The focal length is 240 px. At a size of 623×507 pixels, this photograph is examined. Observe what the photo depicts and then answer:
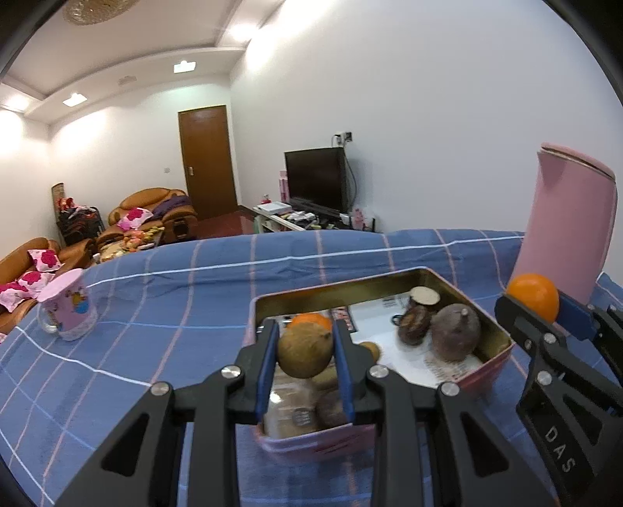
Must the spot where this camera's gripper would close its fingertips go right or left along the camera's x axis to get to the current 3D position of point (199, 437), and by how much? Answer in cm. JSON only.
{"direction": "left", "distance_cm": 2.7}

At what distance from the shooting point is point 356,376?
78 millimetres

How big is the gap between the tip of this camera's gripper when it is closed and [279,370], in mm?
92

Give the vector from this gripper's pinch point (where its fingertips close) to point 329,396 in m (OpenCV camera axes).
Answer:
(0.017, 0.054, 0.016)

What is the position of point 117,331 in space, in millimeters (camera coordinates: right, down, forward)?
(-258, 88, 244)

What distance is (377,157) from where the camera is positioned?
1.31 m

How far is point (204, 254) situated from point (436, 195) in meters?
1.15

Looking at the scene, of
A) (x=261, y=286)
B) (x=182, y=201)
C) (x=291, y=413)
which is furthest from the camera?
(x=182, y=201)

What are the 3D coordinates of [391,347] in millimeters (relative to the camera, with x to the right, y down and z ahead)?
(83, 77, 210)

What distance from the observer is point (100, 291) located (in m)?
0.32

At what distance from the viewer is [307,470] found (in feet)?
0.38

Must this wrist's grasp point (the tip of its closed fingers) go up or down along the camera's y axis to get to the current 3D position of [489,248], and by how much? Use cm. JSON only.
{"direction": "up", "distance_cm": 6.3}

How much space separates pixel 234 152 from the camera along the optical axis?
3839 millimetres

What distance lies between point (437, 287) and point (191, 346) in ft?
0.91

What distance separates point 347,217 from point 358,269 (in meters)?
1.19

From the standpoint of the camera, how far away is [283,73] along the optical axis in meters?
1.84

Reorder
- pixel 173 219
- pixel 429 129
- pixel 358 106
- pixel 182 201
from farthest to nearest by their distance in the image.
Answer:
pixel 182 201 > pixel 173 219 > pixel 358 106 > pixel 429 129

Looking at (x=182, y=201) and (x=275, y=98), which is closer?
(x=275, y=98)

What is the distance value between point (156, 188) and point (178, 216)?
0.96m

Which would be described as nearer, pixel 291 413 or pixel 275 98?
pixel 291 413

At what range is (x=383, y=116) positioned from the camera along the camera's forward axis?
3.749ft

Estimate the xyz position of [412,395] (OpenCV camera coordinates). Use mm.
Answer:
(38, 45, 68)

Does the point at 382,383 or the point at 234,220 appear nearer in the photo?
the point at 382,383

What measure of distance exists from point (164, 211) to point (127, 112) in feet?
6.99

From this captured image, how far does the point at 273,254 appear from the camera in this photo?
308mm

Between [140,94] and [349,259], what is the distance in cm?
469.5

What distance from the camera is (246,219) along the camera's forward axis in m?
3.78
